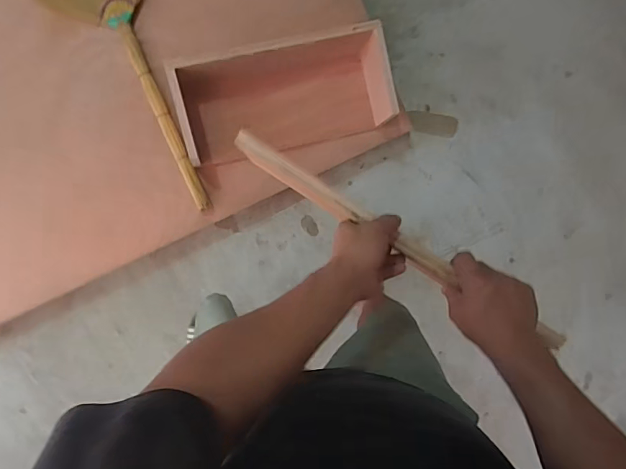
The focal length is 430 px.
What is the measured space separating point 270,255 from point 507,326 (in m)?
0.892

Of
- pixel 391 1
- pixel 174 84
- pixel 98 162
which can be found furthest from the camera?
pixel 391 1

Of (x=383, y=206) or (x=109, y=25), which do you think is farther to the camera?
(x=383, y=206)

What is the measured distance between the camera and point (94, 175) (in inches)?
45.15

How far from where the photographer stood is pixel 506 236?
1.395 m

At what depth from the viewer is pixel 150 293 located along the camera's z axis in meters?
1.243

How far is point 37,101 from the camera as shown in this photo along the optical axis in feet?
3.721

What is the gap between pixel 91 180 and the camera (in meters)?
1.148

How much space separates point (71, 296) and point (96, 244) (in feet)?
0.557

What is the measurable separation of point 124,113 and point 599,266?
1.493m

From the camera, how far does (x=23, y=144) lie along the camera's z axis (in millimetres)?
1133

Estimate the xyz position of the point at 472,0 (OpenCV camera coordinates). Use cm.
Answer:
(47.0, -68.7, 137.8)

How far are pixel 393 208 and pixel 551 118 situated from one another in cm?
59.0

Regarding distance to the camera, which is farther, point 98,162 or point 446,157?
point 446,157

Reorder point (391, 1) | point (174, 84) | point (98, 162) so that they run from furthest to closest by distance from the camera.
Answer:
point (391, 1) → point (98, 162) → point (174, 84)

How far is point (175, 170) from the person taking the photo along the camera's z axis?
1.125 meters

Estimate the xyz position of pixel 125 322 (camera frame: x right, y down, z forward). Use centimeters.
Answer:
(-55.1, 26.1, 123.8)

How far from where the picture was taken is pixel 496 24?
1.351 meters

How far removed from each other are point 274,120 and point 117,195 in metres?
0.462

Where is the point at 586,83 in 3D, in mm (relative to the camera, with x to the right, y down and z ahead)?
(861, -471, 1450)

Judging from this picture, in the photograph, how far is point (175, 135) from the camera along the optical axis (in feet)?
3.685

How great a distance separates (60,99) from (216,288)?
63.9 centimetres

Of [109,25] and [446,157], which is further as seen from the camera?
[446,157]
